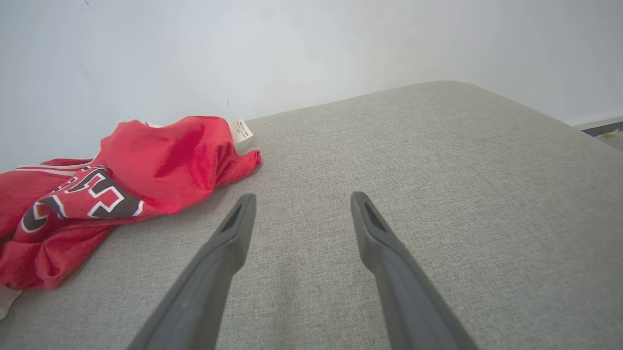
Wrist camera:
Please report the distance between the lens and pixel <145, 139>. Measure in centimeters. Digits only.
20.2
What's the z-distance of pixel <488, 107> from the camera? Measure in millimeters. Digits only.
304
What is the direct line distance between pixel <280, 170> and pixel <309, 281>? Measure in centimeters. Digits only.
13.0
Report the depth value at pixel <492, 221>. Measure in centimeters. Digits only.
16.8
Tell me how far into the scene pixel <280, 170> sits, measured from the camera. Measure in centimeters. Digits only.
25.2
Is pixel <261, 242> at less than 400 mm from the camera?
Yep
